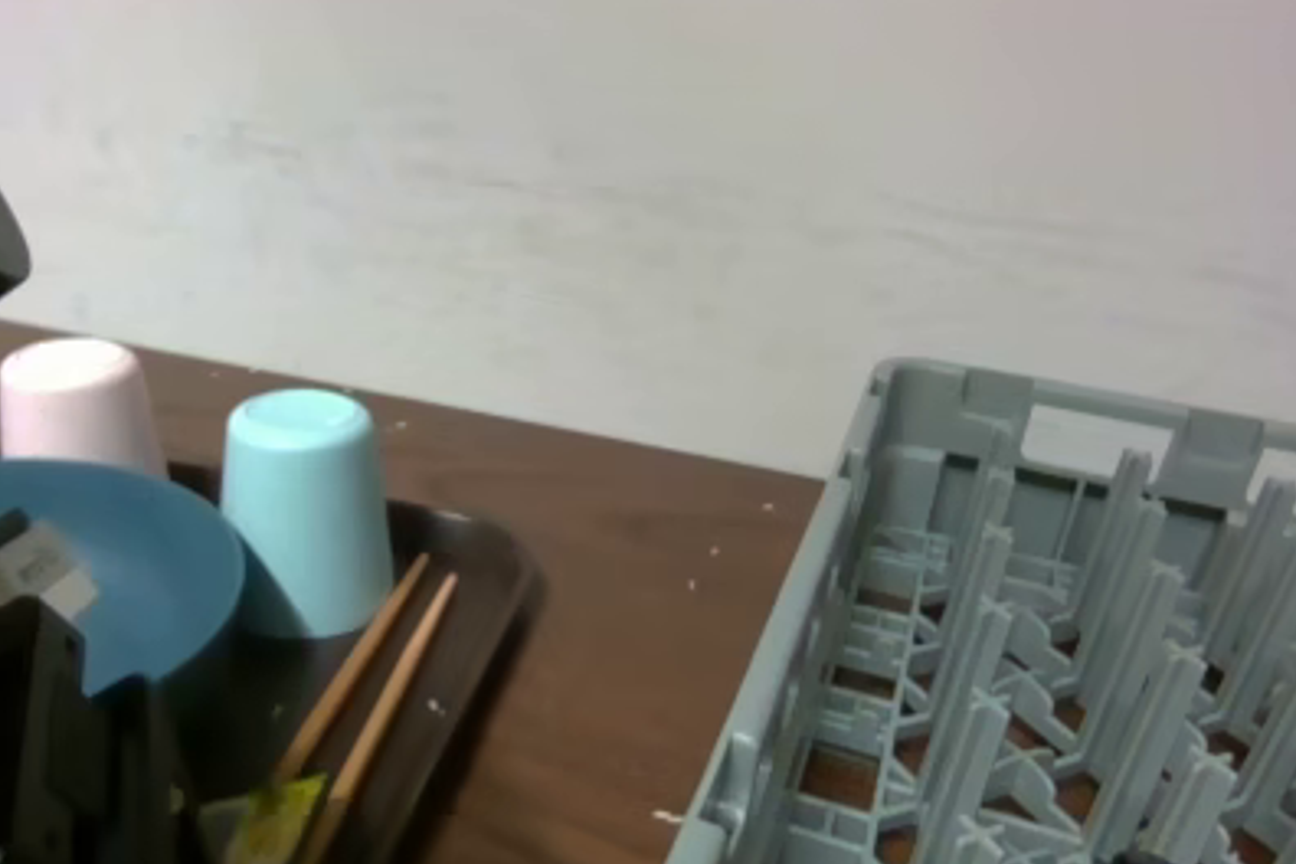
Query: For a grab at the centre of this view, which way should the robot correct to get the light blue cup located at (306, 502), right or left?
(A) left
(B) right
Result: A
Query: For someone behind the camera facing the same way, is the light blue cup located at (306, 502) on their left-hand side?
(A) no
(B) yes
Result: B
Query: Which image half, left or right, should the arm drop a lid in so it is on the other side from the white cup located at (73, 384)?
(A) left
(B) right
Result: B
